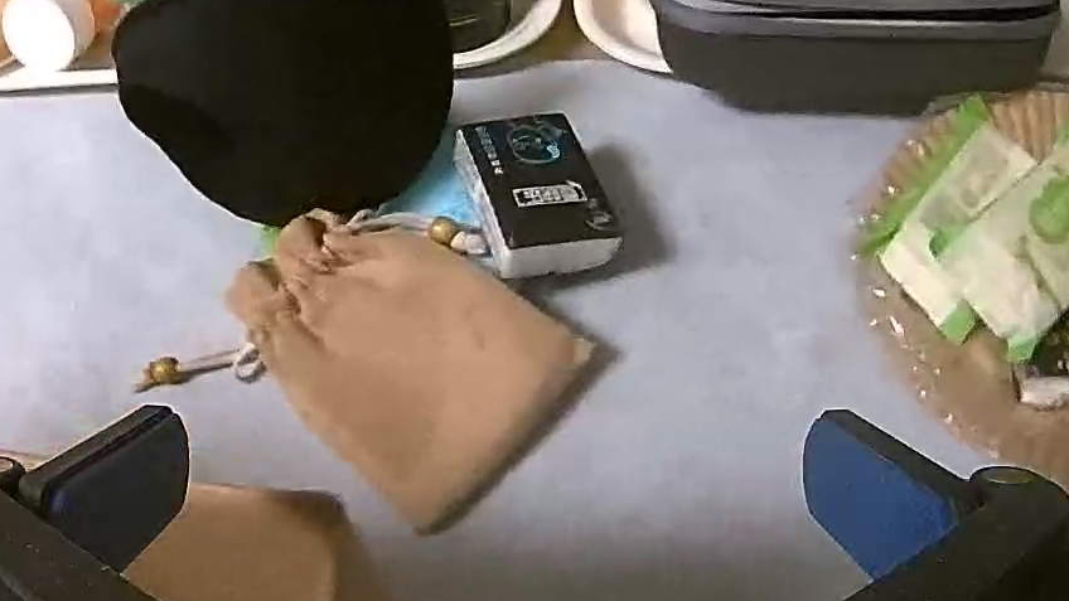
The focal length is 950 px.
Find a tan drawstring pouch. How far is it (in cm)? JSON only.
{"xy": [419, 352], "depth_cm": 35.9}
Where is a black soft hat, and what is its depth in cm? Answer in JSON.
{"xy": [288, 69], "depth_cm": 36.3}
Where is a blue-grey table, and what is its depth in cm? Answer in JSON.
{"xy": [9, 222], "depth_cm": 45.0}
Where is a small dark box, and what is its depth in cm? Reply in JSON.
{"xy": [540, 190], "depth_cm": 38.0}
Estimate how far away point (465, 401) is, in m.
0.35
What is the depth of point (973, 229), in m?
0.34
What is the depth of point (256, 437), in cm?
35.8
